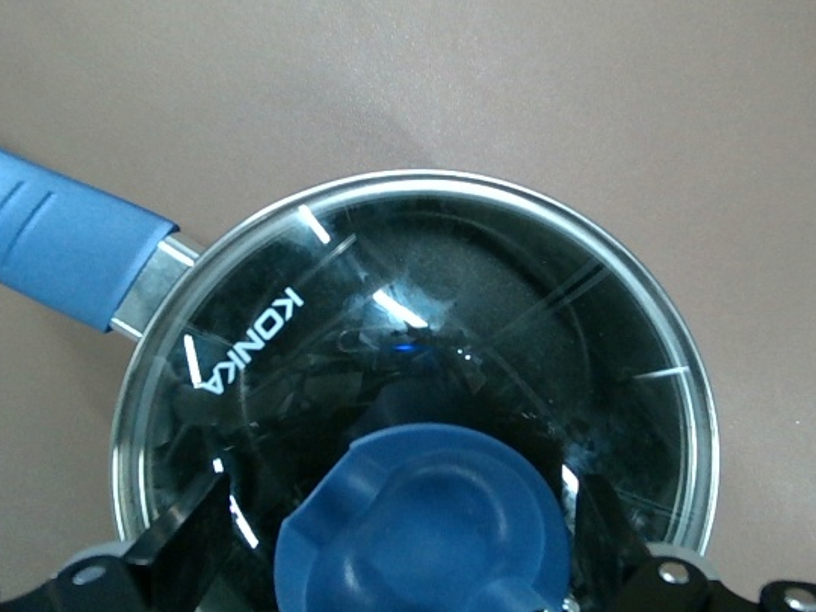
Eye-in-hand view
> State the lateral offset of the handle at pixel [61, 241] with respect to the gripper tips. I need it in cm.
left by 9.6 centimeters
